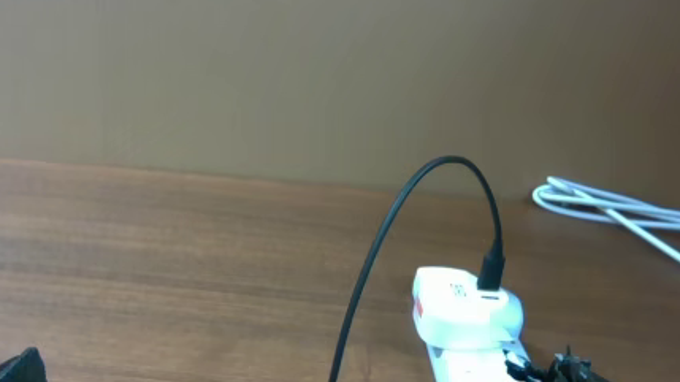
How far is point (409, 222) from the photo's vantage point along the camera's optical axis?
57.9 cm

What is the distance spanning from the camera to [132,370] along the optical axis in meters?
0.325

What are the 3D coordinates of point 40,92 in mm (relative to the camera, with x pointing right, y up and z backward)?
(-349, 115, -569)

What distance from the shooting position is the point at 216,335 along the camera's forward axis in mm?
369

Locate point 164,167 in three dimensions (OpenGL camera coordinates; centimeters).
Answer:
(-21.8, 2.9, -62.0)

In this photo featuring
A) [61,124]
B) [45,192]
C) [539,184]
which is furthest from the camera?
[539,184]

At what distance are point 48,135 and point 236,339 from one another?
0.398 metres

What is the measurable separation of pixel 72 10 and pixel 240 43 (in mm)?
185

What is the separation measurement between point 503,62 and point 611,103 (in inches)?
5.63

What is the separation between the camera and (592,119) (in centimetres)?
63.7

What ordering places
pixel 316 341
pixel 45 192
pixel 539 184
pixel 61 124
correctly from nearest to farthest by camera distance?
pixel 316 341 < pixel 45 192 < pixel 61 124 < pixel 539 184

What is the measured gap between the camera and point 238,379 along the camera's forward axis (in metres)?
0.332

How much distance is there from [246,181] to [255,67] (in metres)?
0.136

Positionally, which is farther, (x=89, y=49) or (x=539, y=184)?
(x=539, y=184)

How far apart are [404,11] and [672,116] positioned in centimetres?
34.9

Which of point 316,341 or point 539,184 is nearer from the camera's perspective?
point 316,341

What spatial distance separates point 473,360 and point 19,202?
456 millimetres

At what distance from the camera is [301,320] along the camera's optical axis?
0.398 m

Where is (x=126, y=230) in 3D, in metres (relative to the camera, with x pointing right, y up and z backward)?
(-0.208, -0.038, -0.482)

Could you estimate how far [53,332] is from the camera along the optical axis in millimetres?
345

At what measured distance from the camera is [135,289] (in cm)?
40.3

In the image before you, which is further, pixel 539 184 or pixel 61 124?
pixel 539 184

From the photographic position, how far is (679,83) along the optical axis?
625 mm
